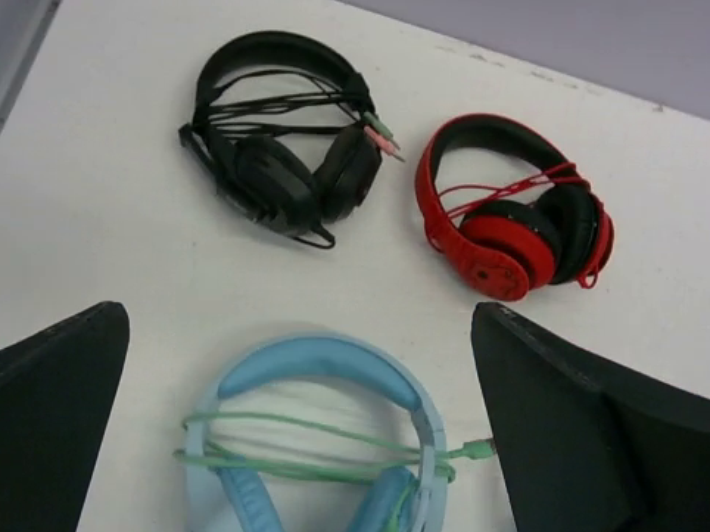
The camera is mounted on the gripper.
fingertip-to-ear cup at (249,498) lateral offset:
36 millimetres to the left
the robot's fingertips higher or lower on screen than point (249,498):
higher
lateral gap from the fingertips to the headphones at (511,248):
159 millimetres to the right
